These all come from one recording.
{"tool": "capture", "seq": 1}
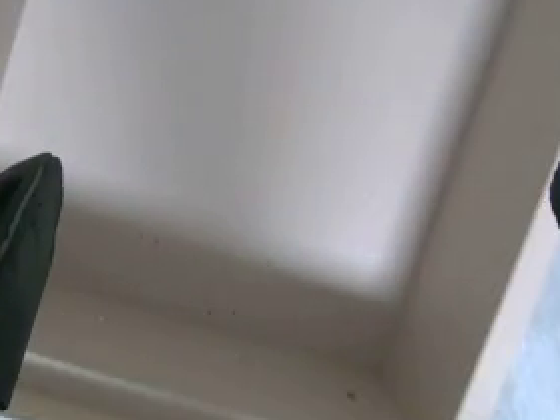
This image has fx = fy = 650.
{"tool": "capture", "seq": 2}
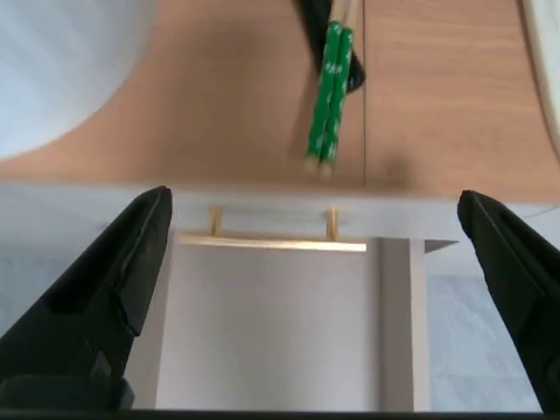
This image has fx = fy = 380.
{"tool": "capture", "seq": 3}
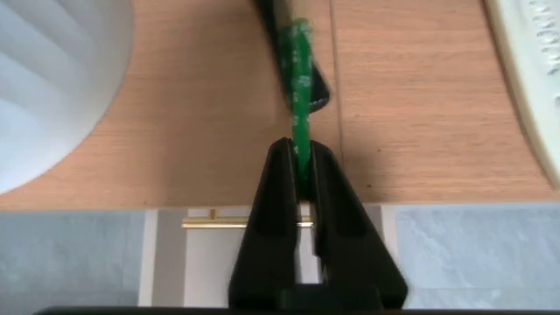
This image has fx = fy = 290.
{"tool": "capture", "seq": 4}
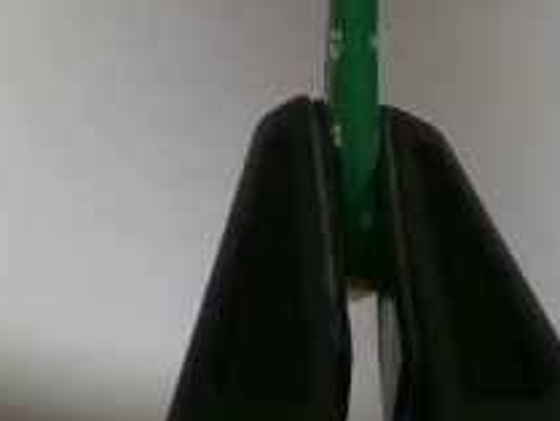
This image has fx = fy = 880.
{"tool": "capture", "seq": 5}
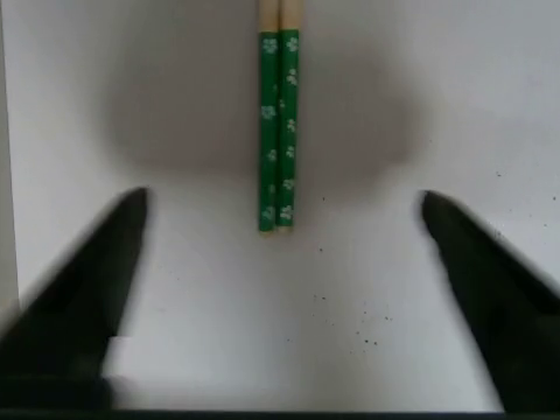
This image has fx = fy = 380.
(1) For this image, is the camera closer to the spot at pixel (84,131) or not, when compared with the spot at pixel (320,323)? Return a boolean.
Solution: True
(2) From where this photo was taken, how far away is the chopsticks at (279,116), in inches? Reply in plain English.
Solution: Looking through the camera, the chopsticks at (279,116) are about 5.8 inches away.
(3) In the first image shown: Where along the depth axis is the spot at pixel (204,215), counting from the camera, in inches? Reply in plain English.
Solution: Seen from the camera, the spot at pixel (204,215) lies at a depth of 18.6 inches.
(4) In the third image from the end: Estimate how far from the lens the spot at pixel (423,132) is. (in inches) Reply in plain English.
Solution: The estimated depth of the spot at pixel (423,132) from the camera is 5.4 inches.
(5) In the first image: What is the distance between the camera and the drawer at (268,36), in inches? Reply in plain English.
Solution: The drawer at (268,36) lies at roughly 17.9 inches from the camera.
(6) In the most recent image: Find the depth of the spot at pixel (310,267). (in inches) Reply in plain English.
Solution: The spot at pixel (310,267) is at a depth of 6.7 inches.
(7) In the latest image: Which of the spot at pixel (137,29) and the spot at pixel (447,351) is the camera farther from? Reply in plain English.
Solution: Looking at the spot at pixel (137,29) and the spot at pixel (447,351), the one further back is the spot at pixel (447,351).
